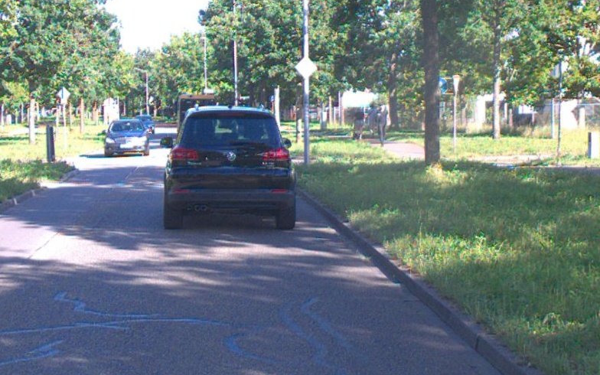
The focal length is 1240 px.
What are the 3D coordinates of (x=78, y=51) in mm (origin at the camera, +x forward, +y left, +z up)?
(63737, 11537, 6722)

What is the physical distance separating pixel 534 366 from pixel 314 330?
213cm

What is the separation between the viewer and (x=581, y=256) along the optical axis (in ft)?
36.3

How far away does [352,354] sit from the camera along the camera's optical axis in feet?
26.8

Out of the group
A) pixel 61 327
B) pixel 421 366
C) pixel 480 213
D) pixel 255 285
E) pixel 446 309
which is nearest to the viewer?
pixel 421 366

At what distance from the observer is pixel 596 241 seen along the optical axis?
12.2 m

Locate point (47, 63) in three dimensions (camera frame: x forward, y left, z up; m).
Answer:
(60.16, 12.40, 5.79)

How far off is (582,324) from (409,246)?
512 cm

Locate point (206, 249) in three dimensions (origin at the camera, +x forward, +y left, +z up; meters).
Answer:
(14.61, 1.11, -0.69)

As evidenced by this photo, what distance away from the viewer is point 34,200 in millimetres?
24218

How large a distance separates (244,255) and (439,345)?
18.8ft

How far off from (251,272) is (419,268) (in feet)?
5.59

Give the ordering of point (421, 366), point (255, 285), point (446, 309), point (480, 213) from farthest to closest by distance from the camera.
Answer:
point (480, 213) → point (255, 285) → point (446, 309) → point (421, 366)

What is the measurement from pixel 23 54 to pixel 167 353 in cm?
5225

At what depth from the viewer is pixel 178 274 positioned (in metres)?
12.3

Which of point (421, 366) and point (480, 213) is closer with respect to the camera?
point (421, 366)

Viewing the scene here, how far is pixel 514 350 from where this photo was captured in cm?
787

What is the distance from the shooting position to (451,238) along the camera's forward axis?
43.0 feet

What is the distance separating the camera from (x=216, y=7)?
7627 centimetres

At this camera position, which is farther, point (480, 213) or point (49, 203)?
point (49, 203)

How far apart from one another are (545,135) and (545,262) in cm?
4519

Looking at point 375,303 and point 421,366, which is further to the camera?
point 375,303

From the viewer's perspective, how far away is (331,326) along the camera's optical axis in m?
9.34
